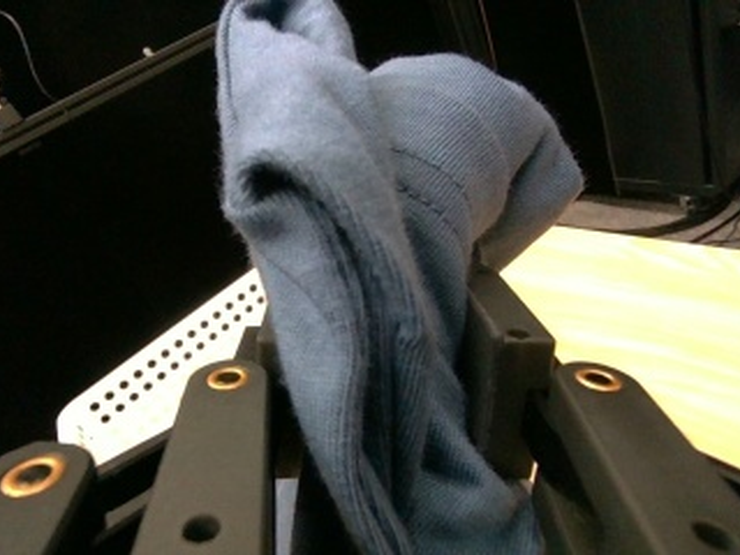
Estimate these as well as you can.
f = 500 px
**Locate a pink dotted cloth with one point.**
pink dotted cloth not found

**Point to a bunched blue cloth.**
x=387, y=267

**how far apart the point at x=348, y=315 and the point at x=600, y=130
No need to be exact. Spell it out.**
one hundred fifty-five centimetres

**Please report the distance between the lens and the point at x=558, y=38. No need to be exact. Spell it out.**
one hundred thirty-two centimetres

